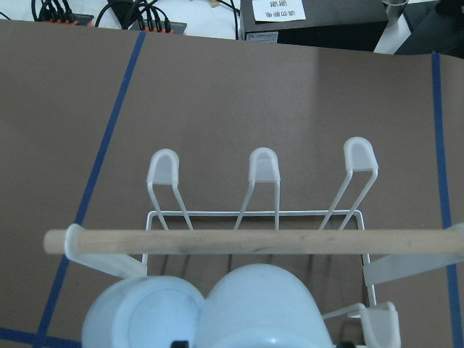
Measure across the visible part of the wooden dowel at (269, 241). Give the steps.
Actual span ~ 1.3 cm
Endpoints: (269, 230), (269, 253)
Span in the image = 253 - 230 = 23 px
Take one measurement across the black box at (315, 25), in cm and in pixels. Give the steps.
Actual span ~ 22.6 cm
Endpoints: (241, 25), (386, 25)
Span in the image = 386 - 241 = 145 px
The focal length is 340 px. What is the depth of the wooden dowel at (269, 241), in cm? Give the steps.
Depth = focal length * actual span / span in the image = 340 * 1.3 / 23 = 19.2 cm
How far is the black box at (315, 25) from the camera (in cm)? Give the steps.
Depth = focal length * actual span / span in the image = 340 * 22.6 / 145 = 53.0 cm
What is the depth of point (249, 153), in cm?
39.8
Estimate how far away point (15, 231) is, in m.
0.37
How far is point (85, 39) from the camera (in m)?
0.47
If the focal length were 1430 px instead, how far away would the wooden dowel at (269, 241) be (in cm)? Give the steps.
Depth = focal length * actual span / span in the image = 1430 * 1.3 / 23 = 80.8 cm
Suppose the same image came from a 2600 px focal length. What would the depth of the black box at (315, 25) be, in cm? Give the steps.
Depth = focal length * actual span / span in the image = 2600 * 22.6 / 145 = 405.2 cm
